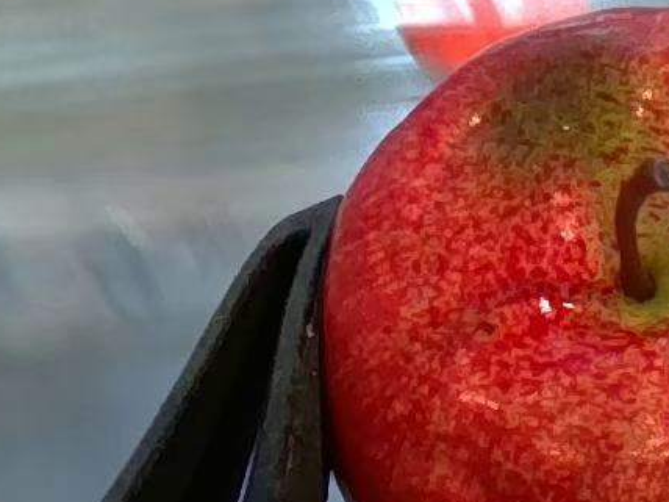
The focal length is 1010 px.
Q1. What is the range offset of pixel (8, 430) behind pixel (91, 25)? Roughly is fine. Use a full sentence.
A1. The depth of pixel (8, 430) exceeds that of pixel (91, 25) by 14 cm.

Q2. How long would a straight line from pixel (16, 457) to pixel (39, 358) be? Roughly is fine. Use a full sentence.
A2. The distance of pixel (16, 457) from pixel (39, 358) is about 10 cm.

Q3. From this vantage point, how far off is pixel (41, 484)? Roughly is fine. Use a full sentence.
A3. Judging by eye, pixel (41, 484) is 71 cm from the camera.

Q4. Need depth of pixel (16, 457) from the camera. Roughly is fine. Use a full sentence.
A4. The distance from the camera to pixel (16, 457) is 69 cm.

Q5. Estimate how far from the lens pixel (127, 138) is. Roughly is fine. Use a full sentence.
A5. The camera depth at pixel (127, 138) is 46 cm.

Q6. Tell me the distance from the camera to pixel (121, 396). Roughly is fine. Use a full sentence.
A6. Looking through the camera, pixel (121, 396) is about 65 cm away.

